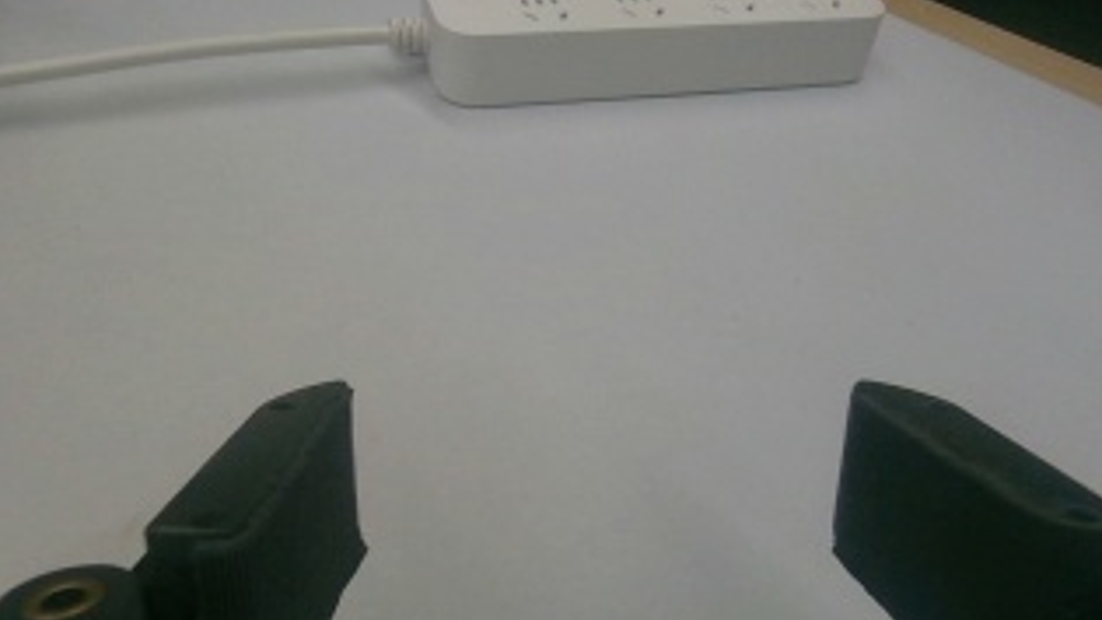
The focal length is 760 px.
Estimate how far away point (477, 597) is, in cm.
17.2
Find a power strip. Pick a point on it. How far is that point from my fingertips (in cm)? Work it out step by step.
Where the fingertips would meet: at (573, 425), depth ≈ 11.2 cm
Power strip: at (648, 26), depth ≈ 30.6 cm
Forward = object depth - fingertip depth = 30.6 - 11.2 = 19.4 cm
Right of the fingertips ≈ 4.6 cm
Down from the fingertips ≈ -15.0 cm
Distance = sqrt(forward^2 + right^2 + down^2) = sqrt(19.4^2 + 4.6^2 + (-15.0)^2) = 25.0 cm
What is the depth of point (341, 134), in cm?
29.5
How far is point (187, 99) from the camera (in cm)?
30.5
